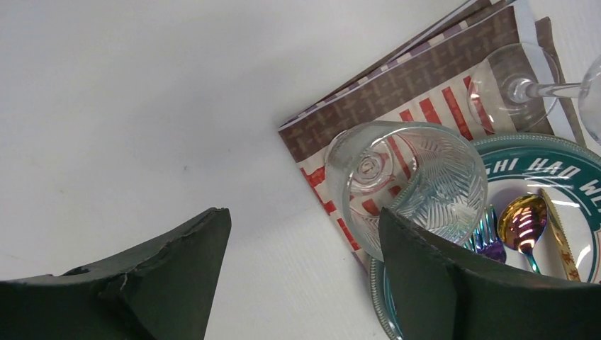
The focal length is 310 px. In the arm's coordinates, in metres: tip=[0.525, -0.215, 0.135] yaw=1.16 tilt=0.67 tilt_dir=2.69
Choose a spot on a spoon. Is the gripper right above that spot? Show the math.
Spoon: at (522, 221)
Going straight down, the gripper lands at: (300, 171)
Error right in the picture ≈ 0.164 m
Error up in the picture ≈ -0.033 m
Picture right, in the arm's axes = (cos(yaw), sin(yaw)) = (cos(1.16), sin(1.16)) = (0.399, 0.917)
Picture up, in the arm's axes = (-sin(yaw), cos(yaw)) = (-0.917, 0.399)
Move = error right * picture right + error up * picture up = 0.164 * (0.399, 0.917) + (-0.033) * (-0.917, 0.399) = (0.096, 0.137) m
Target = tip + move = (0.525, -0.215) + (0.096, 0.137) = (0.621, -0.078) m
Distance to move = sqrt(0.096^2 + 0.137^2) = 0.167 m
Lined up (within 0.02 m)? 0.167 >= 0.02, so no
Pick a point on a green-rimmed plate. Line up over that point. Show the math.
Green-rimmed plate: at (533, 161)
Going straight down, the gripper lands at: (300, 171)
Error right in the picture ≈ 0.171 m
Error up in the picture ≈ 0.011 m
Picture right, in the arm's axes = (cos(yaw), sin(yaw)) = (cos(1.16), sin(1.16)) = (0.399, 0.917)
Picture up, in the arm's axes = (-sin(yaw), cos(yaw)) = (-0.917, 0.399)
Move = error right * picture right + error up * picture up = 0.171 * (0.399, 0.917) + 0.011 * (-0.917, 0.399) = (0.058, 0.161) m
Target = tip + move = (0.525, -0.215) + (0.058, 0.161) = (0.583, -0.054) m
Distance to move = sqrt(0.058^2 + 0.161^2) = 0.171 m
Lined up to begin with (within 0.02 m)? 0.171 >= 0.02, so no
